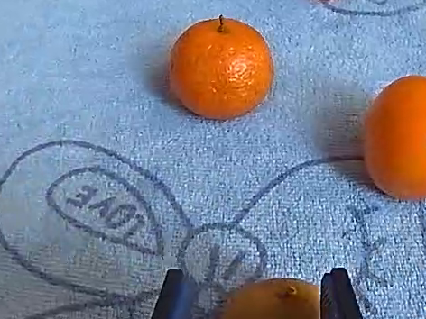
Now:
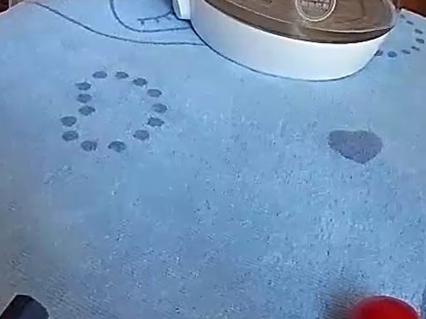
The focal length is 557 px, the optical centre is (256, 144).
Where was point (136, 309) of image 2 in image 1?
[142, 11]
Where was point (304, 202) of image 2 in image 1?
out of view
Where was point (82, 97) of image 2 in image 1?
out of view
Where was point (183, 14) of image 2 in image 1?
out of view
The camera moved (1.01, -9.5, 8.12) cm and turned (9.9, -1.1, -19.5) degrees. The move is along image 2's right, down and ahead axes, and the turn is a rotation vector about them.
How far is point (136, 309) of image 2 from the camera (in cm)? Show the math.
In image 1: (142, 11)
Lens distortion: too large to triangulate
Depth ≈ 19.5 cm
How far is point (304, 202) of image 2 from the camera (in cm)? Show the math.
In image 1: out of view, so can't triangulate
Depth ≈ 26.2 cm
